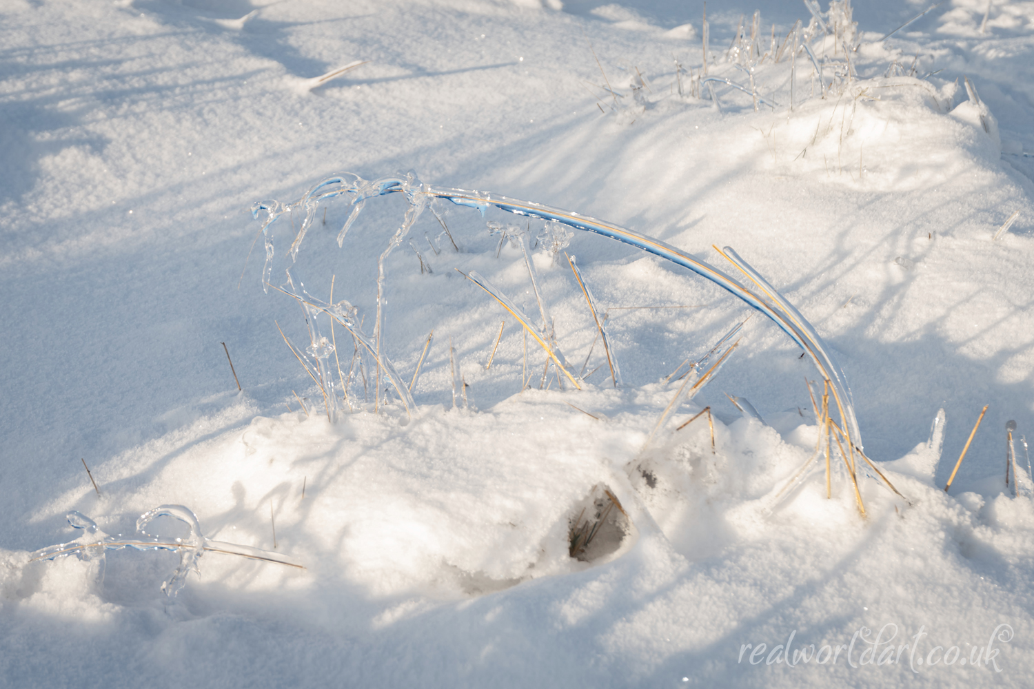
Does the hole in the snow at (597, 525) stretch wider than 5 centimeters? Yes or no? No
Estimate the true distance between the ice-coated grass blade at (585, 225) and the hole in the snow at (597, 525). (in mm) Approx. 188 millimeters
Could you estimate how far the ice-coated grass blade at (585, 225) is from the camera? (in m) Approx. 0.443 meters
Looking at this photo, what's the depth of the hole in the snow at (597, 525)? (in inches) Approx. 18.0 inches
